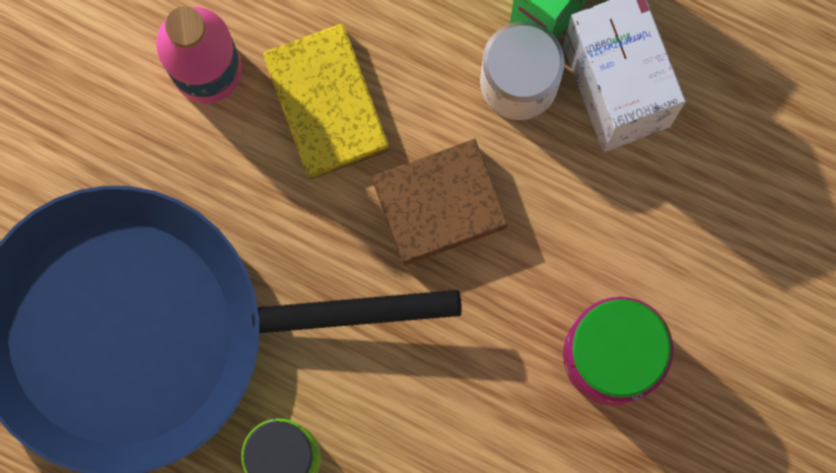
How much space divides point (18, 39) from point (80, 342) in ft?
0.860

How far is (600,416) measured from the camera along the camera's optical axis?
101.45 inches

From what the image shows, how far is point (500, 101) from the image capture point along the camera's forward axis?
251.8 centimetres

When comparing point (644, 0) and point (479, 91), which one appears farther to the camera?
point (479, 91)

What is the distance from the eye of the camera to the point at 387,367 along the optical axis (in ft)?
8.469

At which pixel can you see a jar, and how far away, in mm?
[617, 351], 2462 mm

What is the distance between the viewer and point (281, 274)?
2589mm

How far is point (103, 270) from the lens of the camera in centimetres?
258.5

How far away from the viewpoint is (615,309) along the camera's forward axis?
97.03 inches

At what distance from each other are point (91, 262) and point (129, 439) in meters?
0.151

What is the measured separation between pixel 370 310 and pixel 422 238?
0.077 m

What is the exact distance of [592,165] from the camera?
2596 millimetres

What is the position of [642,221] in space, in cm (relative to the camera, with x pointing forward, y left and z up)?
(259.1, -18.8, 1.3)

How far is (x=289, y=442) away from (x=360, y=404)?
0.143 metres

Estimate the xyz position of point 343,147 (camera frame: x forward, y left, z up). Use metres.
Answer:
(2.569, 0.062, 0.074)

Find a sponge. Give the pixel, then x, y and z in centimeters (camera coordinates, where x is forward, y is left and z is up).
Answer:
(325, 101), at (257.2, 7.7, 11.3)

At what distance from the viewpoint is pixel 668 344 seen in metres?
2.462
